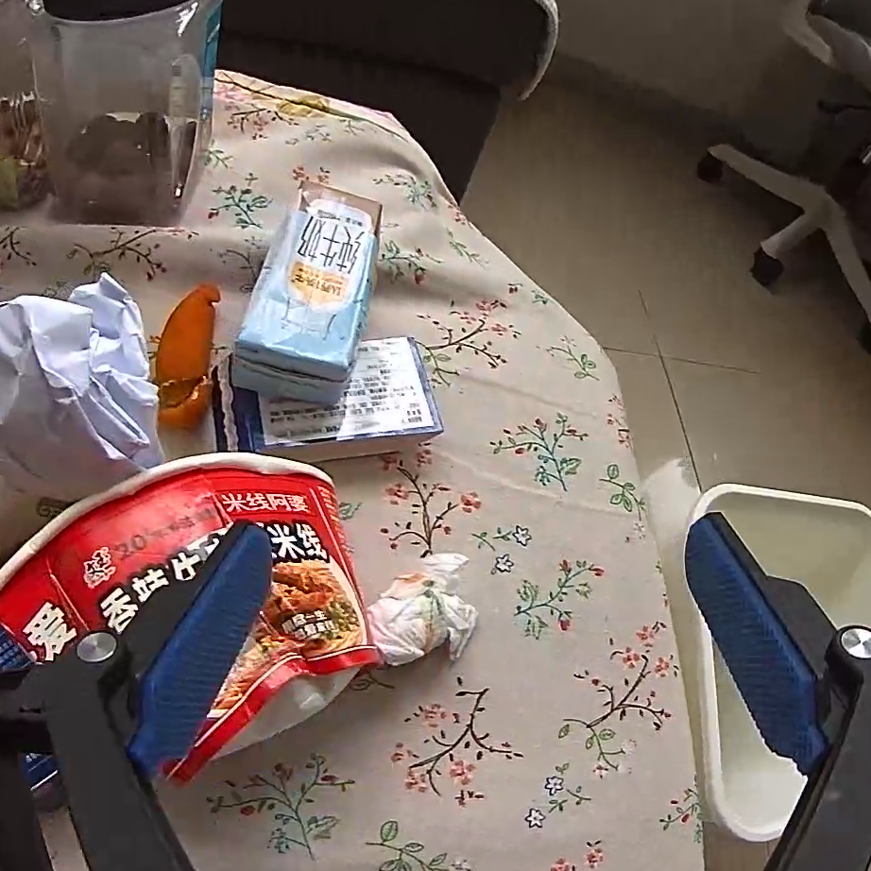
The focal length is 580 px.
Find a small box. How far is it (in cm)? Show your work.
Pixel: (387, 408)
Edge pixels: (214, 424), (430, 387)
Size in pixels = sqrt((430 - 214)**2 + (424 - 387)**2) = 219 px
Real size ~ 10.6 cm
Depth = focal length * real size / size in pixels = 580 * 10.6 / 219 = 28.1 cm
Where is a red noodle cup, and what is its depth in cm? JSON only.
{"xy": [89, 571], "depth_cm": 13.8}
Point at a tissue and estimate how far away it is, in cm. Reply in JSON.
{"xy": [46, 396], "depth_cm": 13.3}
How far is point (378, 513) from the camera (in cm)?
26.0
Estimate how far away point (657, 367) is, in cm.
78.4
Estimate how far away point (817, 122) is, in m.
1.16
